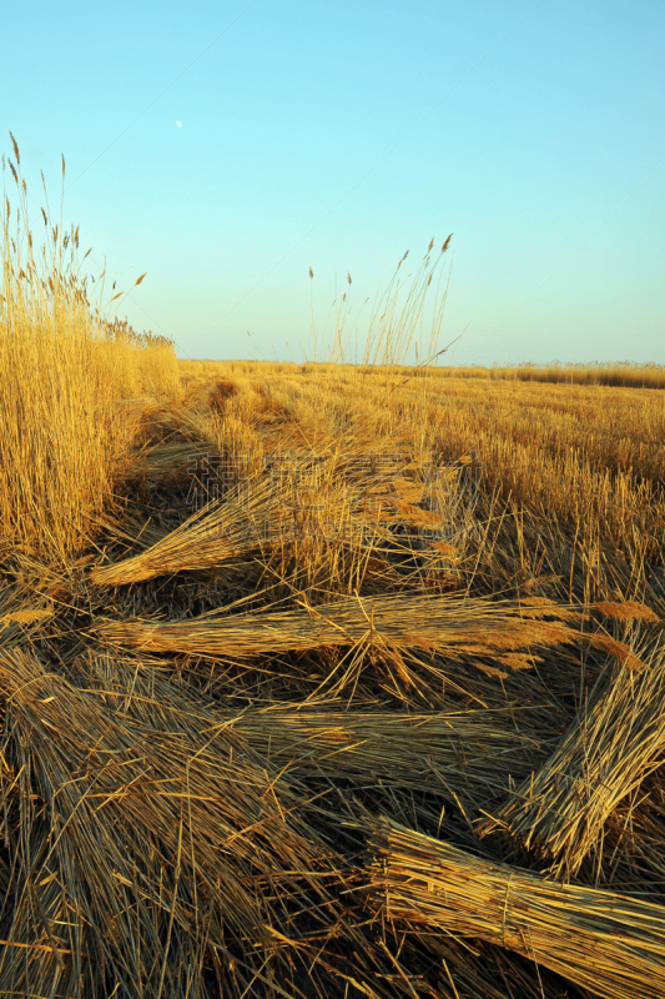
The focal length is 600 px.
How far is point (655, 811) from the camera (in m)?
1.74
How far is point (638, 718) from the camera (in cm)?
184.9
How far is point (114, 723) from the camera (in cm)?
184.9
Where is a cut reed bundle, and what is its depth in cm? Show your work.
Position in the image: (364, 628)
Edges: (99, 632), (574, 628)
Size in pixels = sqrt((574 - 99)**2 + (632 - 628)**2) = 475 px
True size ~ 180.0 cm
Depth = focal length * true size / size in pixels = 600 * 180.0 / 475 = 227.4 cm
